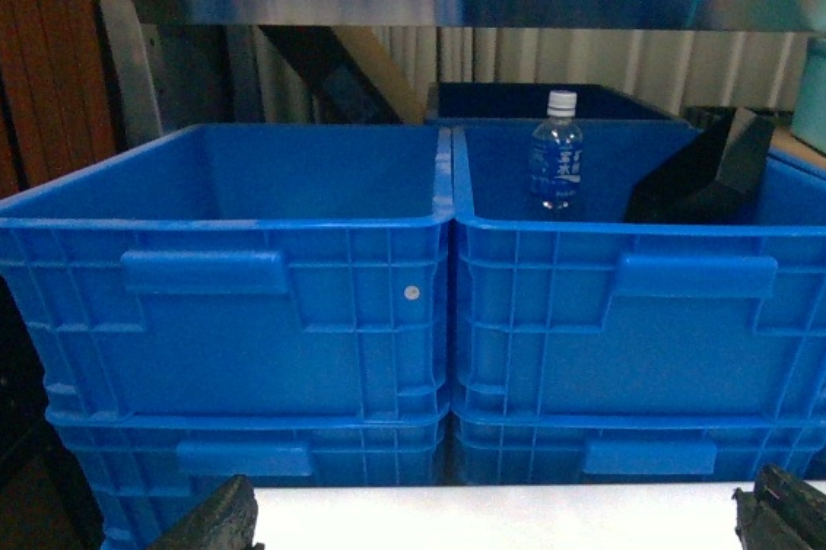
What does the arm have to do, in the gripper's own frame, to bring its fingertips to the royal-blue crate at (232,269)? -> 144 millimetres to the left, 65 millimetres down, 271 millimetres forward
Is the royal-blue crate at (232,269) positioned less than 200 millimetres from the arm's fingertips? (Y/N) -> N
